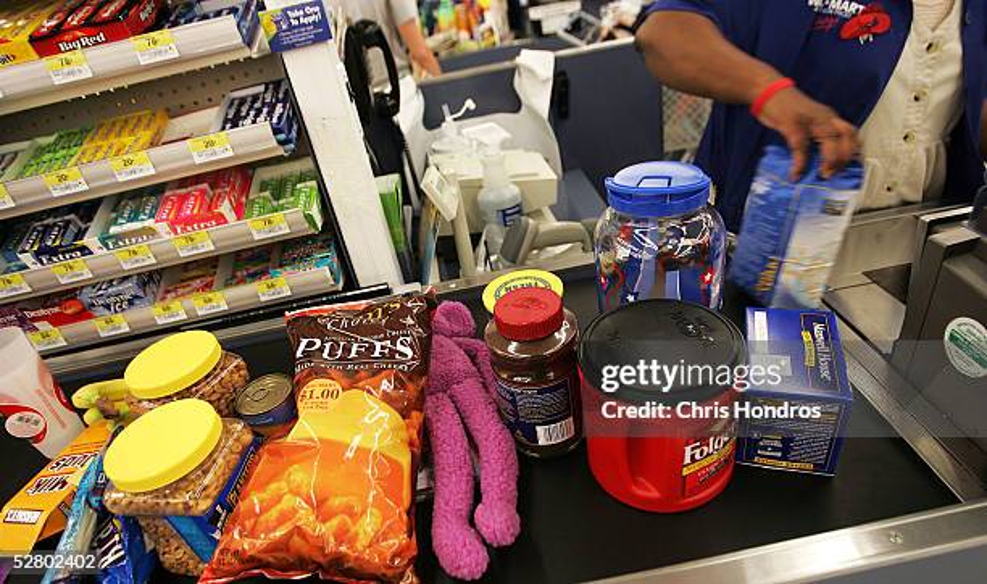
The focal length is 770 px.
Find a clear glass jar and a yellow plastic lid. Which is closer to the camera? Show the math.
Clear glass jar: at (660, 237), depth ~ 85.4 cm
Yellow plastic lid: at (163, 446), depth ~ 71.7 cm
Compare the depths: 71.7 < 85.4
Closer: yellow plastic lid
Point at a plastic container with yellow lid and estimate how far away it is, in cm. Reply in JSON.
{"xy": [179, 478], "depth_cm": 70.7}
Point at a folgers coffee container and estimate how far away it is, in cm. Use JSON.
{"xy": [662, 402], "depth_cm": 65.5}
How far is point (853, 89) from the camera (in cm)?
117.2
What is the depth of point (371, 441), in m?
0.756
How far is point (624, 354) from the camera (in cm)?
70.4
